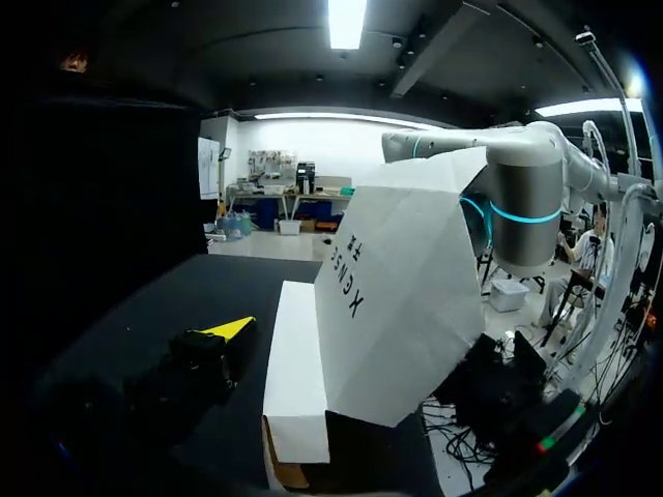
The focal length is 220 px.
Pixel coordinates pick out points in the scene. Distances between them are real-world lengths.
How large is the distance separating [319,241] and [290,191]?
87.43 inches

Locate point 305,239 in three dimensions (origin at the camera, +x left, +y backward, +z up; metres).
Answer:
(0.496, -3.850, 0.059)

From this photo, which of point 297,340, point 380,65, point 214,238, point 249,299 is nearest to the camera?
point 297,340

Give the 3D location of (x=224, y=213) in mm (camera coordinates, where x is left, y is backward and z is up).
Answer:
(2181, -3982, 585)

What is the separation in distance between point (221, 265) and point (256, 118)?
509.8 centimetres

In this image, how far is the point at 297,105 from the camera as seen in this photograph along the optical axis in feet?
12.897

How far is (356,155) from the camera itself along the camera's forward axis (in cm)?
455.2

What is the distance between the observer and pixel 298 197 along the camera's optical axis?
14.064 feet

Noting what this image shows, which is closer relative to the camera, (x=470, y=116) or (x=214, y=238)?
(x=214, y=238)

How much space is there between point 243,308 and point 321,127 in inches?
191.58

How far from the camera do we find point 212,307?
1.433 feet

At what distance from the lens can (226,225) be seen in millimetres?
3518

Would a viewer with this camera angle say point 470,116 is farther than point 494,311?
Yes

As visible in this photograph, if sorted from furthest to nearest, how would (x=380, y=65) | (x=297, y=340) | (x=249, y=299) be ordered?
(x=380, y=65) → (x=249, y=299) → (x=297, y=340)

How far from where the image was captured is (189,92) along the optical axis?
2746mm

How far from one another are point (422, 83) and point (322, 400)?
5.015m

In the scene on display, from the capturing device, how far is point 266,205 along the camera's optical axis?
14.353 feet

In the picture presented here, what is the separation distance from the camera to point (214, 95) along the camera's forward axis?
355.1cm

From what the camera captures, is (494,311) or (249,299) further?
(494,311)

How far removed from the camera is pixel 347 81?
3.742 m

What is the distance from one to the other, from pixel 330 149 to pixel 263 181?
1698 mm

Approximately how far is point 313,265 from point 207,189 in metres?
4.047

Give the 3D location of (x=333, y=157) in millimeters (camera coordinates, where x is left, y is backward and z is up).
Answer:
(3, -4591, 1884)
